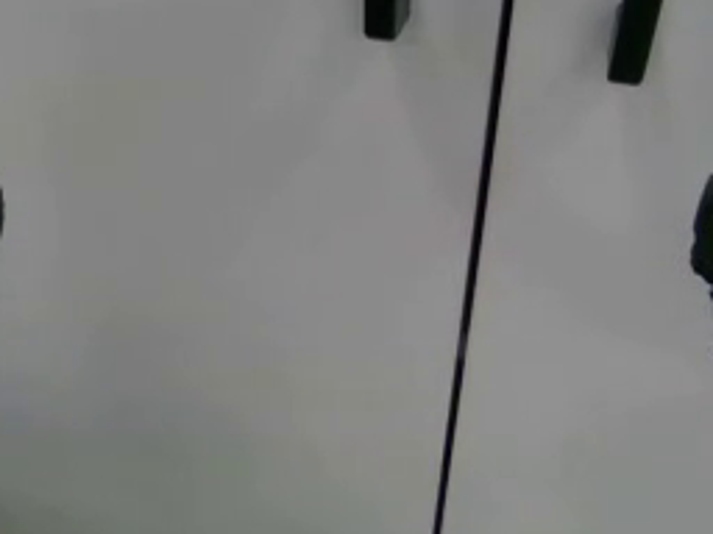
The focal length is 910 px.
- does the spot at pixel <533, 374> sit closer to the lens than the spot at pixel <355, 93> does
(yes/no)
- No
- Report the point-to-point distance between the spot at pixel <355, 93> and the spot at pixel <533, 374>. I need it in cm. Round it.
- Straight line: 16 centimetres.
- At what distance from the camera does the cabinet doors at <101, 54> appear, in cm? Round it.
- Maybe 36 centimetres.
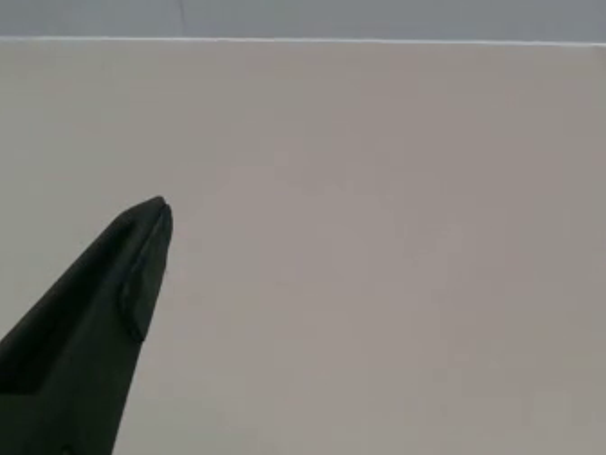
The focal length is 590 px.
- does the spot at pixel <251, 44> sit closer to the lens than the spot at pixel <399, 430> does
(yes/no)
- No
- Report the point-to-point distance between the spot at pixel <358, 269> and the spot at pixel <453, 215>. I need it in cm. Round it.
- Straight line: 10 centimetres.
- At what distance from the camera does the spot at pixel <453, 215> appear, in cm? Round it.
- Maybe 46 centimetres.
